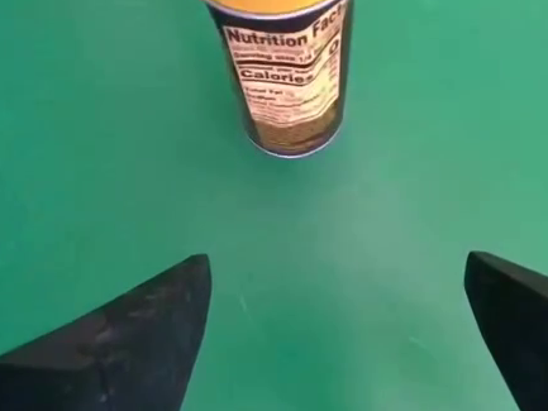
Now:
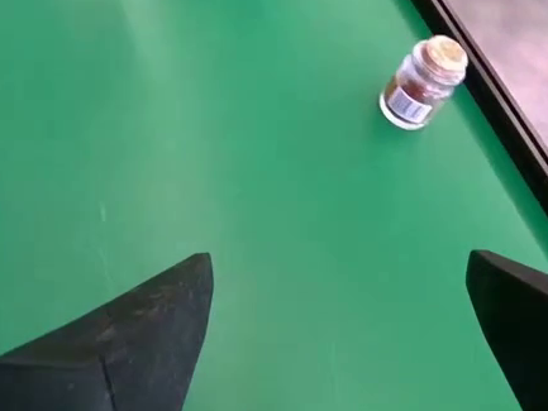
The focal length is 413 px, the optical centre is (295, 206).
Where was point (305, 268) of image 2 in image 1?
[529, 77]
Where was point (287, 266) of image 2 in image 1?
[507, 76]
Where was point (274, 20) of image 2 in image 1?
out of view
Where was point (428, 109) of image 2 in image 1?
out of view
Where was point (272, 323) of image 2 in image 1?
[499, 138]
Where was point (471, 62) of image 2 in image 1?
out of view
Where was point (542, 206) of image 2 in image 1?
out of view
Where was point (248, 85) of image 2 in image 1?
out of view
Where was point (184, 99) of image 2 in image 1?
out of view
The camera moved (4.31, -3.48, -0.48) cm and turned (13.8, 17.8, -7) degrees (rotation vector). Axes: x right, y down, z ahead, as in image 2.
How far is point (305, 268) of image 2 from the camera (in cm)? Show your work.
Match in image 1: (529, 77)
Lens distortion: small
With the camera's turn undone = (529, 77) rotated by (-13.8, -17.8, 7) degrees = (382, 207)
Disparity in x = 382 - 305 = 77 px
Pixels from centre = 382 - 295 = 87 px
Depth = (focal length * move right - pixels from centre * move ahead) / disparity = (413 * 4.31 - 87 * (-0.48)) / 77 = (1780.03 - (-41.76)) / 77 = 1821.79 / 77 = 23.7 cm
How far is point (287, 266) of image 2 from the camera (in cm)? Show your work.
Match in image 1: (507, 76)
Lens distortion: small
With the camera's turn undone = (507, 76) rotated by (-13.8, -17.8, 7) degrees = (365, 203)
Disparity in x = 365 - 287 = 78 px
Pixels from centre = 365 - 295 = 70 px
Depth = (focal length * move right - pixels from centre * move ahead) / disparity = (413 * 4.31 - 70 * (-0.48)) / 78 = (1780.03 - (-33.6)) / 78 = 1813.63 / 78 = 23.3 cm
